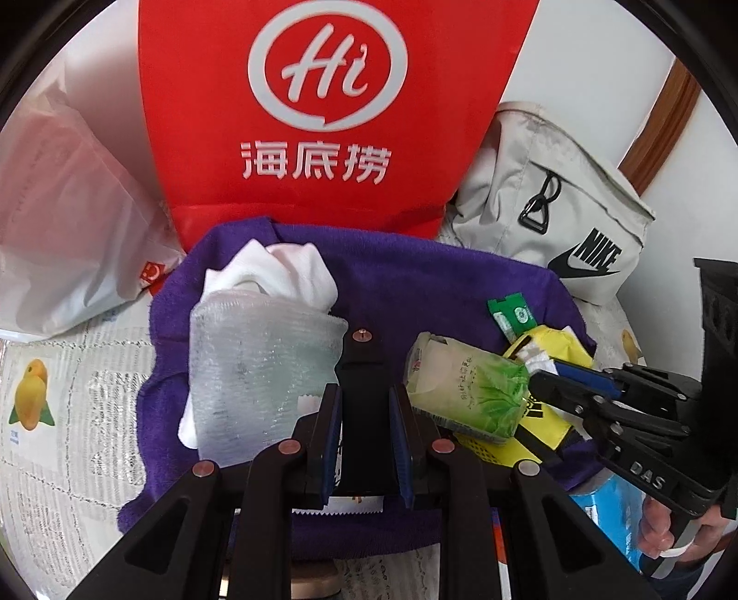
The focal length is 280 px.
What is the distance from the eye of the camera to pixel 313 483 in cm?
6.9

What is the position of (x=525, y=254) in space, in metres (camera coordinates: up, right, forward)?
(0.067, 0.163, 0.249)

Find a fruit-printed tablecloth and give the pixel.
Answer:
(55, 416)

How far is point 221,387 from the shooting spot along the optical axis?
0.341 ft

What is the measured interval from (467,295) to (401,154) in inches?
5.42

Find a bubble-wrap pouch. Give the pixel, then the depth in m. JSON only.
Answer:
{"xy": [258, 364], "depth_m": 0.117}

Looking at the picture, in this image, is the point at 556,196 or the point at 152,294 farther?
the point at 556,196

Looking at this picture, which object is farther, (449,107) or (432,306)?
(432,306)

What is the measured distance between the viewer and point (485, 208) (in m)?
0.249

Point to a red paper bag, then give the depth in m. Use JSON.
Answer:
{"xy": [323, 115], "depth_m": 0.130}

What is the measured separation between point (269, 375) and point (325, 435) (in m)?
0.051

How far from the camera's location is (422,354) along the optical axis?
174 mm

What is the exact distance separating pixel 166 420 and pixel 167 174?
157mm

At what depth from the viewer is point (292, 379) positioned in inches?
5.25

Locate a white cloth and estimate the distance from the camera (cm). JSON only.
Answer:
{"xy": [277, 267], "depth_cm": 13.4}

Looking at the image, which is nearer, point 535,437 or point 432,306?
point 535,437

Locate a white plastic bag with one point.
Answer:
(69, 207)

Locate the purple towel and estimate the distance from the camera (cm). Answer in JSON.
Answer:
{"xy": [415, 277], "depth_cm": 23.6}

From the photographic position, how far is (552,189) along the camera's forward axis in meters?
0.208

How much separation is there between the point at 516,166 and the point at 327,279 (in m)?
0.213

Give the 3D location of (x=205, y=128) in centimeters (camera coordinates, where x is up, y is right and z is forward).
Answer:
(11.5, -9.5, 12.0)

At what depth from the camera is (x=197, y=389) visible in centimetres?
9.5

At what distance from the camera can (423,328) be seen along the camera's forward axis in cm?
21.8
